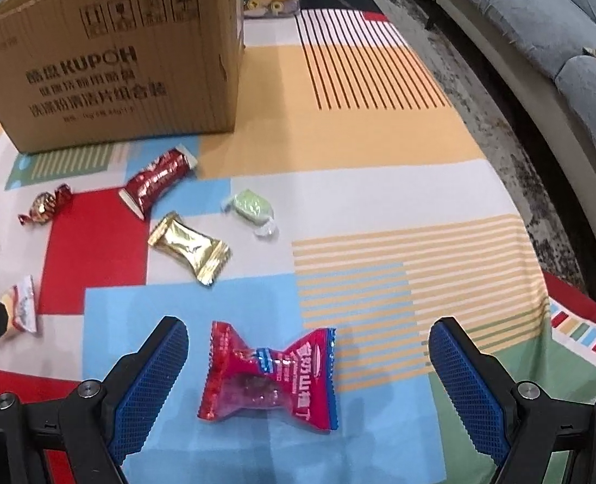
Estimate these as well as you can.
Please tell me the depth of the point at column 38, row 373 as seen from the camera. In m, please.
0.172

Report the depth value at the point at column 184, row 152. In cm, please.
23.9

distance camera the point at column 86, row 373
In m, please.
0.178

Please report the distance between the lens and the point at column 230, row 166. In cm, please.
25.3

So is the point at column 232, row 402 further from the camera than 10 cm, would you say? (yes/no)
yes

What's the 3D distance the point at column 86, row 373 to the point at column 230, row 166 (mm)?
187

